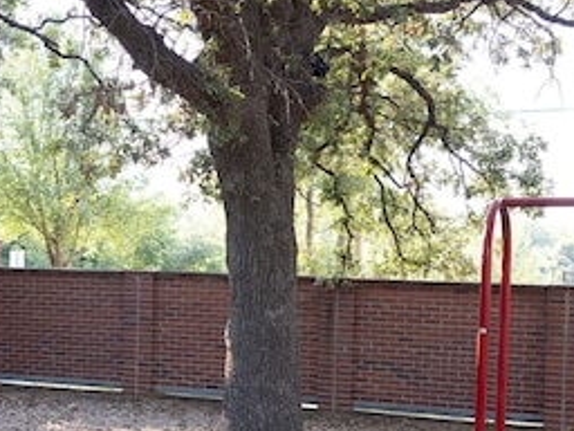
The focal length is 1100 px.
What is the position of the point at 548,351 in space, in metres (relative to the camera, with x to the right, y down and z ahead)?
(2.64, 1.40, 11.53)

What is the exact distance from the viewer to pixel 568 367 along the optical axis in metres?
11.4

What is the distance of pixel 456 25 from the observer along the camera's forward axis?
28.4ft

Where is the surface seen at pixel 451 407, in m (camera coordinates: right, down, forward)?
(1.75, 2.06, 11.90)

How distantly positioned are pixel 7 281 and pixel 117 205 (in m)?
13.8

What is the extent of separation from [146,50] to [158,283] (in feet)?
24.4

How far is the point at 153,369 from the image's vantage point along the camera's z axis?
1324cm

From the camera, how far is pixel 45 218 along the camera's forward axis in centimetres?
2602

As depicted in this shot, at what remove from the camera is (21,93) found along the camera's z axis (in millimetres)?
24780

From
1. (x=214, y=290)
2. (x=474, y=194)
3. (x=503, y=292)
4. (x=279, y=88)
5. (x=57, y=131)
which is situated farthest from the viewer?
(x=57, y=131)

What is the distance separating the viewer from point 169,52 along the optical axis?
6.12 metres

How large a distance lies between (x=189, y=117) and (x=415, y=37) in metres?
2.72

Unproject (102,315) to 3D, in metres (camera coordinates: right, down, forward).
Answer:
(-2.31, 1.24, 13.53)

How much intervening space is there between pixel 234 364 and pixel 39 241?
25027 mm

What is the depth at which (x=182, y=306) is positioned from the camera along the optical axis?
13.2m

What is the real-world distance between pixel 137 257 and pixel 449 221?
22737 mm

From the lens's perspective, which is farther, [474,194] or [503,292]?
[474,194]

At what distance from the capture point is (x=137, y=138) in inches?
279

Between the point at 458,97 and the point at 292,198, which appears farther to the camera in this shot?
the point at 458,97

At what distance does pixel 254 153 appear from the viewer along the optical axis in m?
6.45

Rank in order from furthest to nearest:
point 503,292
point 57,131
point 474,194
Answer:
point 57,131 → point 474,194 → point 503,292

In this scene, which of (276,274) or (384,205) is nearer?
(276,274)

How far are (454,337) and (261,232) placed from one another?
5.97m
